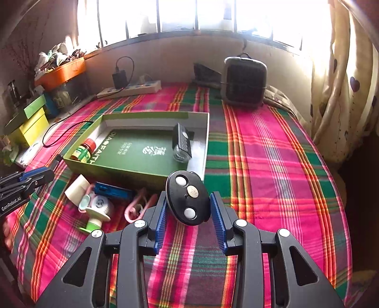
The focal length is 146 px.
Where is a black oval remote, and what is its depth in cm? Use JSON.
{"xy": [187, 198], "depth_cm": 10.7}
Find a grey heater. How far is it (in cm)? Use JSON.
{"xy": [244, 81], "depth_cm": 30.1}
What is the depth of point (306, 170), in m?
0.197
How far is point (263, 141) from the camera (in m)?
0.253
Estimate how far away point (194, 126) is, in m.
0.272
